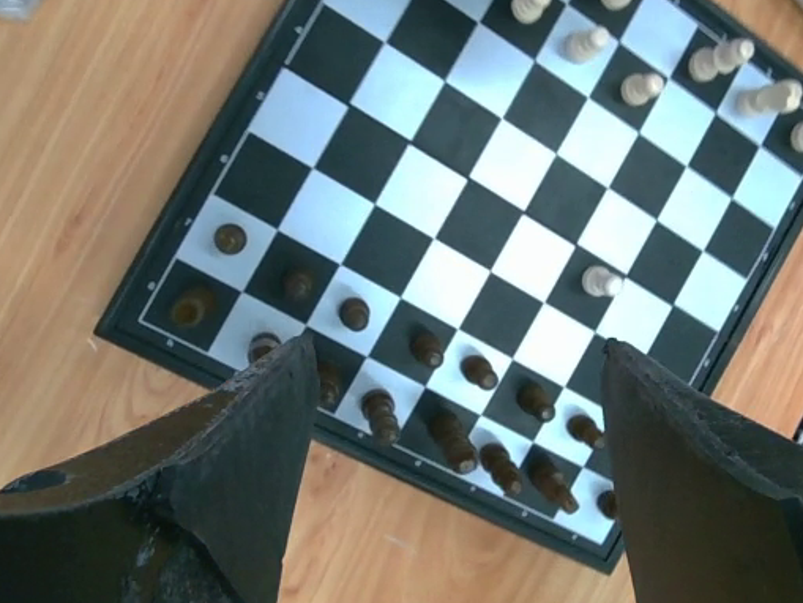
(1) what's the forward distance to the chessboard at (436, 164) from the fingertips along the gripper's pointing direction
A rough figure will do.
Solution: 7 in along the approach axis.
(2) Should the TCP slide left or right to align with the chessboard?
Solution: I'm going with left.
